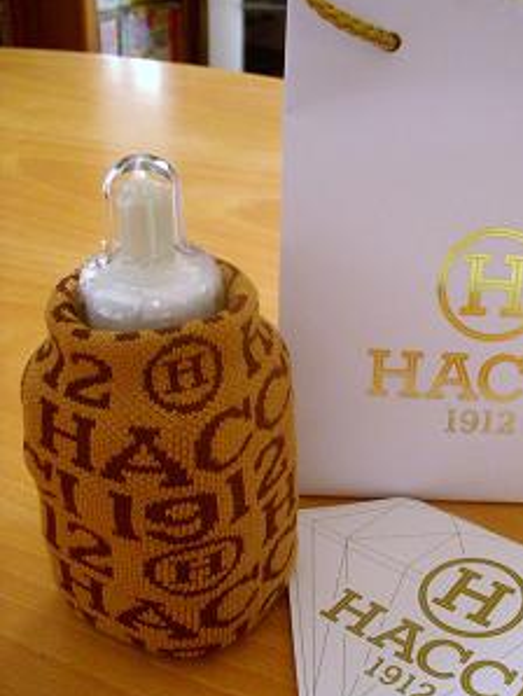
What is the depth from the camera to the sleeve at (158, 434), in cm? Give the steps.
Edges: (220, 261), (220, 648)
Real size across the view ≈ 11.0 cm
Size in pixels = 648 - 261 = 387 px
Focal length ≈ 1030 px
Depth = focal length * real size / size in pixels = 1030 * 11.0 / 387 = 29.3 cm
